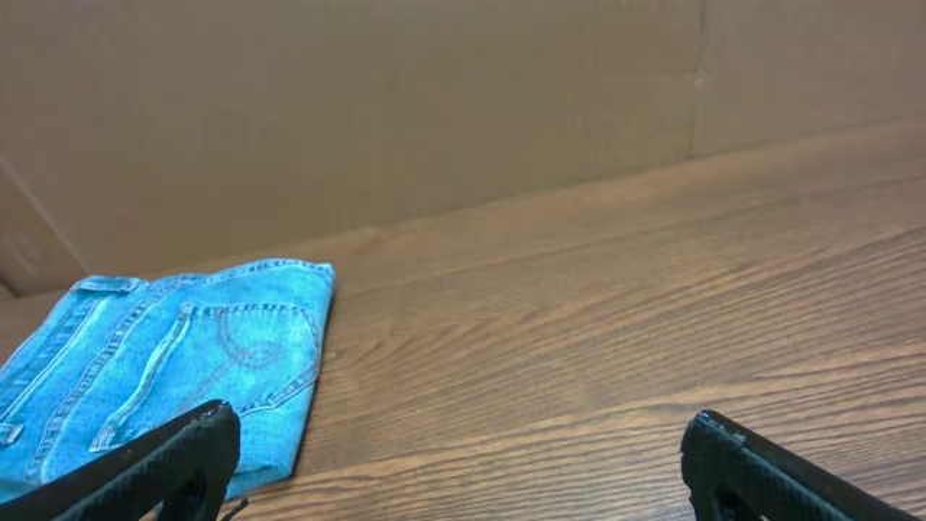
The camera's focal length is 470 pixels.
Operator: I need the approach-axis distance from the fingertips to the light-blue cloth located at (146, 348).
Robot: 22.9 cm ahead.
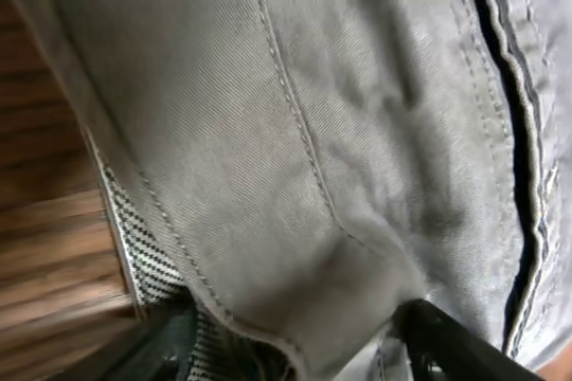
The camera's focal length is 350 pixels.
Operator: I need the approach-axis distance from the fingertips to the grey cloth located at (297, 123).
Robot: 2.0 cm ahead.
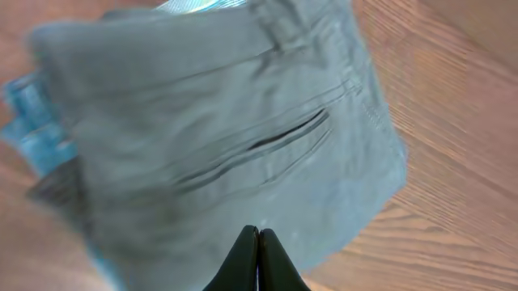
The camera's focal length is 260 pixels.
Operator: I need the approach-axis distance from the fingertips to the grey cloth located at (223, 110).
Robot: 19.1 cm ahead.
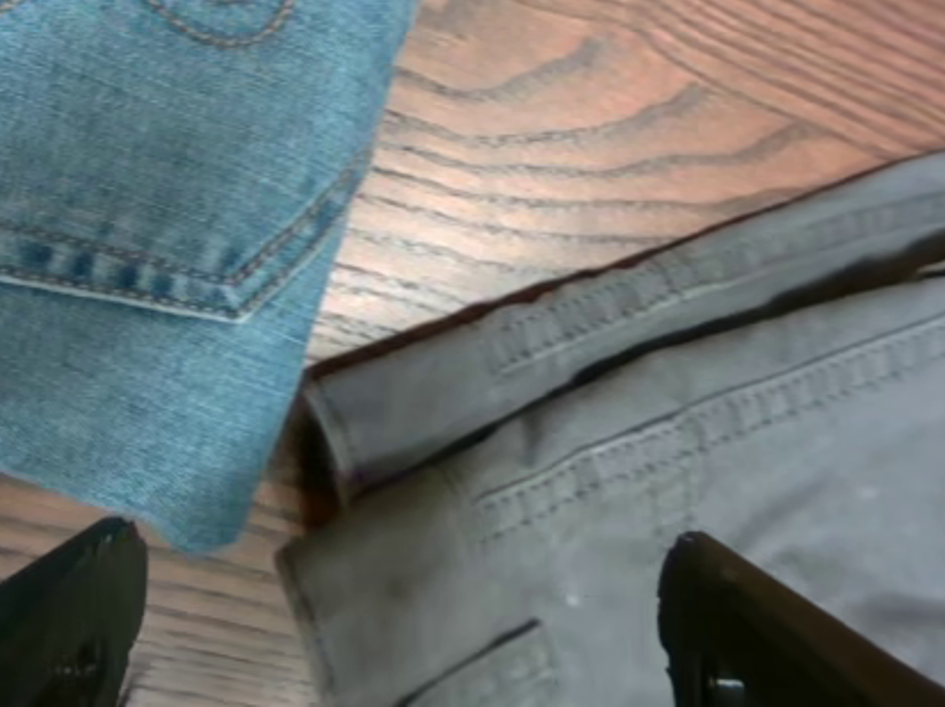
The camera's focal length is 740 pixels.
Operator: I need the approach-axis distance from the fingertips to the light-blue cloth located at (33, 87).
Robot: 5.9 cm ahead.
